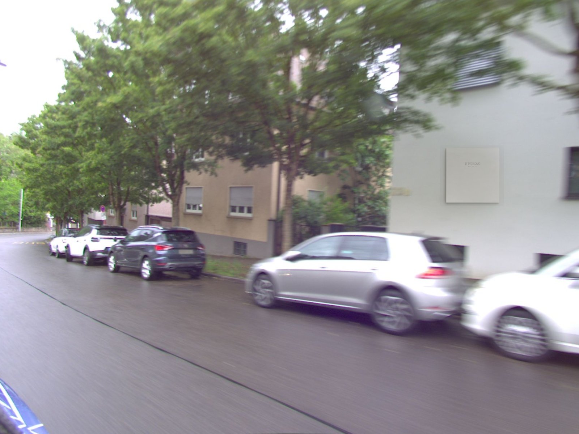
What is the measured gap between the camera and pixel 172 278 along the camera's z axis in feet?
36.3

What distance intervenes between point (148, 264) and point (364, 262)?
6.81m

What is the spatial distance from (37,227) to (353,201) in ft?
264

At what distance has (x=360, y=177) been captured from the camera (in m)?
21.2

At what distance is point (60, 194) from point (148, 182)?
15.8 m

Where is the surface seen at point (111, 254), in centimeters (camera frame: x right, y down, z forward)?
(-595, 122, 1212)

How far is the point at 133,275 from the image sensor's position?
11.7 m

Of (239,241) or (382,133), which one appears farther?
(239,241)

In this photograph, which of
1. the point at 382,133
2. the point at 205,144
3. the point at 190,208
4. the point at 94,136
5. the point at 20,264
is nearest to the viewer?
the point at 382,133

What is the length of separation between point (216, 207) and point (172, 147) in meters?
5.74

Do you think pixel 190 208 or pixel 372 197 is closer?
pixel 372 197

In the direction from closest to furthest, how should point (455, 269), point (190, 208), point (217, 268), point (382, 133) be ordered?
point (455, 269) → point (382, 133) → point (217, 268) → point (190, 208)

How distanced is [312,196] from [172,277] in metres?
7.23

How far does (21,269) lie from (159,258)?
6.28 m

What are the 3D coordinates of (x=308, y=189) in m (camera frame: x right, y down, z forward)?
(0.96, -1.35, 17.99)

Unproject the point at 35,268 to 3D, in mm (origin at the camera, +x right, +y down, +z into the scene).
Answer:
(-9057, 1795, 12959)

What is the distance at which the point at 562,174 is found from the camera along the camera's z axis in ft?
28.8

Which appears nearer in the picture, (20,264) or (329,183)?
(20,264)

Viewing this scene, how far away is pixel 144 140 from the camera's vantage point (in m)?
13.9

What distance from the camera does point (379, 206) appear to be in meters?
18.5

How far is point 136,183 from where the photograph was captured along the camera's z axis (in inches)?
688

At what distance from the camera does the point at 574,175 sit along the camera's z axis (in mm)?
8828

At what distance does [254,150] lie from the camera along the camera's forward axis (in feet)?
38.5
